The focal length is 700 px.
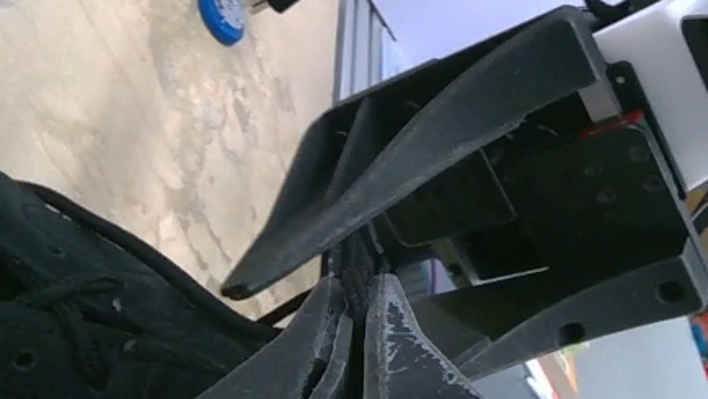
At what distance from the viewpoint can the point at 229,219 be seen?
0.374m

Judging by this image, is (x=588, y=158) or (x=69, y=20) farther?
(x=69, y=20)

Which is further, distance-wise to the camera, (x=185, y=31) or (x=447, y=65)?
(x=185, y=31)

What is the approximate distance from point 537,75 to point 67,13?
8.63 inches

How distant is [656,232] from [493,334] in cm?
5.9

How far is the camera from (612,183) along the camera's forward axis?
209 millimetres

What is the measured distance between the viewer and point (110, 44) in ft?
1.083

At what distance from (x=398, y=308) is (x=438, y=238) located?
132mm

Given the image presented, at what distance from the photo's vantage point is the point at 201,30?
1.344ft

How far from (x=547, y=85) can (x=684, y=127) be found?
48 mm

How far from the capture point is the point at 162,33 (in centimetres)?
37.2

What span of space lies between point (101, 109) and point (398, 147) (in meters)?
0.172

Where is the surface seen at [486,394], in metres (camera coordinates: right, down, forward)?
(0.122, 0.178, 0.637)

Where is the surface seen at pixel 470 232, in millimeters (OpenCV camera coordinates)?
(43, 12, 257)

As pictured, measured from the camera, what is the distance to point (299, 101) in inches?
19.76

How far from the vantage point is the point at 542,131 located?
219 millimetres

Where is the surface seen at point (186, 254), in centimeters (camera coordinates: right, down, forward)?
(-7.7, 2.6, 33.3)

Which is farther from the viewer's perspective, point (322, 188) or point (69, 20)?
point (69, 20)

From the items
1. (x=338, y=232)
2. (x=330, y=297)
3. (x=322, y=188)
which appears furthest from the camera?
(x=322, y=188)

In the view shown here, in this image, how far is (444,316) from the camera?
0.234 meters

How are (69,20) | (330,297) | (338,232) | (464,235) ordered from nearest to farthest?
(330,297) → (338,232) → (464,235) → (69,20)

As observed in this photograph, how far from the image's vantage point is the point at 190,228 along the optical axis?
34.1 cm

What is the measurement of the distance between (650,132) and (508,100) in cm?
4.5
